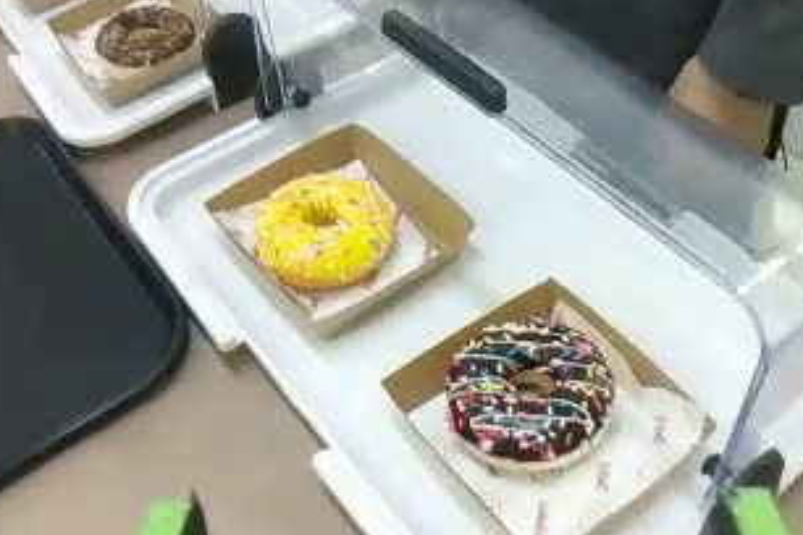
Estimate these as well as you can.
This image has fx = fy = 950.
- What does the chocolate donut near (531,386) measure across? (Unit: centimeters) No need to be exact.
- roughly 9 centimeters
